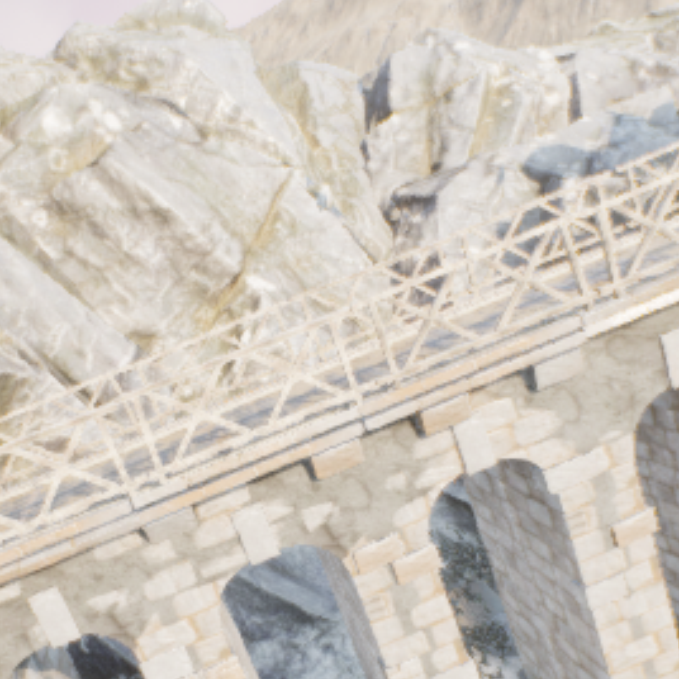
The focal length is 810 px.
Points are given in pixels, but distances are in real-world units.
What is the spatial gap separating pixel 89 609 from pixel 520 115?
26.5 metres

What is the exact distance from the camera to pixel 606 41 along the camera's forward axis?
4790 centimetres

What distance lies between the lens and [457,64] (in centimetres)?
3381

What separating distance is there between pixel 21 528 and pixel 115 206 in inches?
685

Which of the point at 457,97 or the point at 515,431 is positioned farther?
the point at 457,97

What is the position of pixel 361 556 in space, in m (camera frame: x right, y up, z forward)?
(0.27, -2.88, 10.38)

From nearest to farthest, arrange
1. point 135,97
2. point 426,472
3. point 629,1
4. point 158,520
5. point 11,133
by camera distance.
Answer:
1. point 158,520
2. point 426,472
3. point 11,133
4. point 135,97
5. point 629,1

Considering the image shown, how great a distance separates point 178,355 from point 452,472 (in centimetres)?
1518

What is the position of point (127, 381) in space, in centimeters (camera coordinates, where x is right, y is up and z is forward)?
(-584, -124, 2196)

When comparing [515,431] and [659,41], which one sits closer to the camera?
[515,431]

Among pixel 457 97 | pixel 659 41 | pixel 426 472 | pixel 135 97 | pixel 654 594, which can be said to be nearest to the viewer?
pixel 426 472

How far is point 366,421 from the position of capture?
10078mm

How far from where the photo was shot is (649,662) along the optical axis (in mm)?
11591

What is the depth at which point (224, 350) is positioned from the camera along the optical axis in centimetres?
2509

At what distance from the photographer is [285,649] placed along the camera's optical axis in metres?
16.1

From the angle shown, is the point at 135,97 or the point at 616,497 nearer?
the point at 616,497

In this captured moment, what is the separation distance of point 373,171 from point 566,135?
6.72 m

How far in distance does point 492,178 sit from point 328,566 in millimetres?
19522

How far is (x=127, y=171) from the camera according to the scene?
25.5 m

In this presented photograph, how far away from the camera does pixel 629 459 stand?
1128cm

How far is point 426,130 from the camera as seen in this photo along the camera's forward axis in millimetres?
32955

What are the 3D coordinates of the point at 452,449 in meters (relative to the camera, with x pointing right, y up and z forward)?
(1.44, -1.50, 10.67)

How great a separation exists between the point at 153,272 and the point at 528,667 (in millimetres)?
16009
